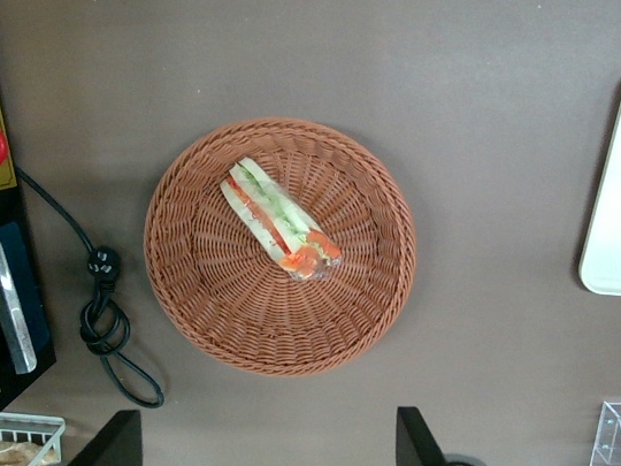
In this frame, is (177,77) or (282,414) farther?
(282,414)

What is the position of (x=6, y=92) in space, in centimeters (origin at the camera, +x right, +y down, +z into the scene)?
(-33.8, -15.6, 51.6)

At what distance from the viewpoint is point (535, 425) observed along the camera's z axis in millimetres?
585

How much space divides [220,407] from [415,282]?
0.315 metres

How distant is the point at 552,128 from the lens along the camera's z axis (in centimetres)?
48.5

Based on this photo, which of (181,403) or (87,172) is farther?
(181,403)

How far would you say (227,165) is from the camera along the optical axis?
50.6 centimetres

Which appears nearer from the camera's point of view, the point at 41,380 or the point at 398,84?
the point at 398,84

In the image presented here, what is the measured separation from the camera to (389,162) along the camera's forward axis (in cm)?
50.7

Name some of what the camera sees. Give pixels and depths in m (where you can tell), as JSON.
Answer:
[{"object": "sandwich", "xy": [282, 221], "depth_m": 0.433}, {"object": "black cable", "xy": [106, 328]}, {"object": "basket", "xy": [209, 300], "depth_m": 0.535}]

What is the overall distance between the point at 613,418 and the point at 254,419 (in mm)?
487

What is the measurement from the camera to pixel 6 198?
0.508 meters

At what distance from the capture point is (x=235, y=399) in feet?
1.978

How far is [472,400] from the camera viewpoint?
0.581 m

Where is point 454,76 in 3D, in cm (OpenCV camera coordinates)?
(15.7, -17.0, 47.8)

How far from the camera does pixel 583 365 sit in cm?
55.8

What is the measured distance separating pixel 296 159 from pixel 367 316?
7.74 inches

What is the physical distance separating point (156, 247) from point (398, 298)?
0.269 metres
